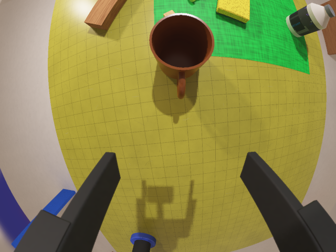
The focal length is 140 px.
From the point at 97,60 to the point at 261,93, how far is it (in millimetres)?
363

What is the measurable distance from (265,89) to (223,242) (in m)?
0.542

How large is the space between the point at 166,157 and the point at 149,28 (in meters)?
0.273

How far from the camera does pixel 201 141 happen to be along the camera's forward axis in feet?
0.918

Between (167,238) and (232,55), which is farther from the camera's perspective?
(167,238)

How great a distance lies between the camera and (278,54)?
22.5 cm

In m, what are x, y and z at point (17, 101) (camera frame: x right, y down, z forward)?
(-2.025, -0.320, 1.037)

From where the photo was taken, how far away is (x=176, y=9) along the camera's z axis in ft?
0.715

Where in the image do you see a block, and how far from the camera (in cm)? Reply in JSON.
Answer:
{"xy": [104, 13], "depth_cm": 19.8}

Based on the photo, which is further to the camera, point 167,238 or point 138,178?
point 167,238

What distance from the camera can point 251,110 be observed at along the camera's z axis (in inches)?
10.26

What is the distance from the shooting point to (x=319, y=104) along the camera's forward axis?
0.241 meters

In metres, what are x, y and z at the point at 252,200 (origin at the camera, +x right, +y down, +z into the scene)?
(0.249, 0.220, 0.316)

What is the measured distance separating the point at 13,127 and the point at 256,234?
2813 millimetres

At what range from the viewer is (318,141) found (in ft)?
0.875

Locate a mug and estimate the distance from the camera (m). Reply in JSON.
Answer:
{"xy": [181, 47], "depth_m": 0.235}

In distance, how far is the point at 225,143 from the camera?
0.279m

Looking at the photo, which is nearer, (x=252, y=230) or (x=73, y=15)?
(x=73, y=15)

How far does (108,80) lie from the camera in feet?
0.848
